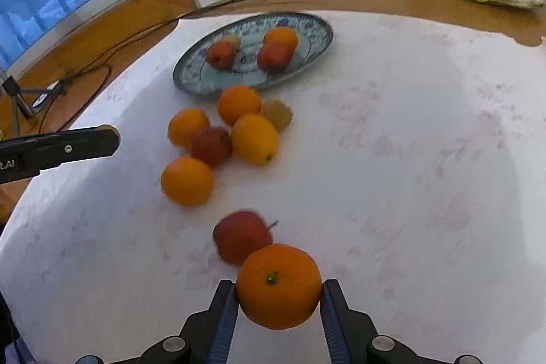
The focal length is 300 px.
**Question:** Moving the blue floral plate at pixel (196, 75) toward the orange at pixel (278, 287): is that a move to the left or to the right in this view?
**Answer:** right

**Question:** depth relative to the camera, the blue floral plate at pixel (196, 75) vs the orange at pixel (278, 287): farther or closer?
**Answer:** farther

**Question:** Does the orange at pixel (278, 287) stay within the width that fits between gripper fingers opened to 0.02 m? (yes/no)
**Answer:** No.

**Question:** quick depth q: does the blue floral plate at pixel (196, 75) need to go farther from the cam or closer to the cam to get to the red fruit at pixel (241, 233)?
**Answer:** closer

**Question:** The blue floral plate at pixel (196, 75) stays where it is. Does the orange at pixel (278, 287) need to move up or down in the image to get there?
**Answer:** up

